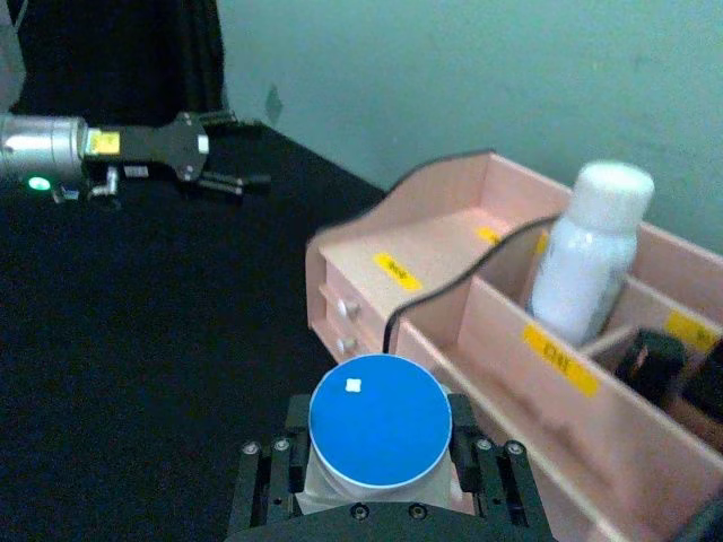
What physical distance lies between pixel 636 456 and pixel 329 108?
623 mm

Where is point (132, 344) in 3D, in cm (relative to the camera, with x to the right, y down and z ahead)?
(-19.2, 6.3, 37.6)

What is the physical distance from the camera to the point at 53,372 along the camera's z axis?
1.143 ft

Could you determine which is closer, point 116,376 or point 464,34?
point 116,376

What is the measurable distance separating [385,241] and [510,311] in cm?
12.9

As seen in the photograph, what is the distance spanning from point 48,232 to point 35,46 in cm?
46.6

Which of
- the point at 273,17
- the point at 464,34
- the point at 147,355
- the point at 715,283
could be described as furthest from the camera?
the point at 273,17

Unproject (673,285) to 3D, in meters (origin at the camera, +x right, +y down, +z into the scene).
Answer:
(0.206, 0.009, 0.289)

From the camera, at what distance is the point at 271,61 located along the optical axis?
0.79m

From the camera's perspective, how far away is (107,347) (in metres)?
0.37

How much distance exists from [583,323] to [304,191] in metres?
0.46

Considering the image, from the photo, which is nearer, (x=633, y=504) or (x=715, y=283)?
(x=633, y=504)

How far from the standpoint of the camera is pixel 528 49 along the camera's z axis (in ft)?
1.36

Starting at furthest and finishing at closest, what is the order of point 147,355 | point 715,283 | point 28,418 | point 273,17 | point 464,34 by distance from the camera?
point 273,17 > point 464,34 > point 147,355 > point 28,418 > point 715,283

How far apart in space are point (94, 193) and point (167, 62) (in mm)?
677

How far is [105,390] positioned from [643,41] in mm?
492

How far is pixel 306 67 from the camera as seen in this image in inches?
28.00

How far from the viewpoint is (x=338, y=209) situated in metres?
0.60

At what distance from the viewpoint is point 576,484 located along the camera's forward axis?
239 mm

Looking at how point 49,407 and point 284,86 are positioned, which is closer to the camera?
point 49,407

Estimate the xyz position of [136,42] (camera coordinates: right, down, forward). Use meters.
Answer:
(-0.429, -0.441, 0.849)

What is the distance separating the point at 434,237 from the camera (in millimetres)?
377

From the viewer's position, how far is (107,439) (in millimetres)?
302
